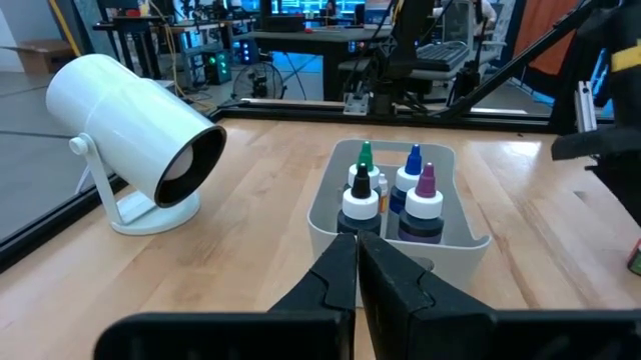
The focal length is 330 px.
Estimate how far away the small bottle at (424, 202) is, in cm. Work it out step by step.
True size ≈ 2.7 cm
Edge pixels: (406, 201), (442, 204)
Size in the image = √((442 − 406)² + (204 − 201)²) = 36 px
Depth = focal length × true size / size in the image = 330 × 2.7 / 36 = 24.8 cm
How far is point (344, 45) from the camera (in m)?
1.06
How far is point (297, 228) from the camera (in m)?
0.38
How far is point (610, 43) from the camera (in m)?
0.29
